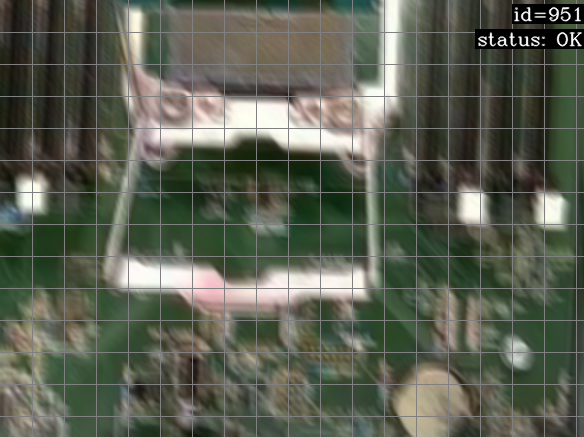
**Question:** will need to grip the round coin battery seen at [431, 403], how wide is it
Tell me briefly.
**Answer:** Approximately 2.1 centimeters.

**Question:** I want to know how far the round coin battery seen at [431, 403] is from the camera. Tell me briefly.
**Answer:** Somewhere near 24.8 centimeters.

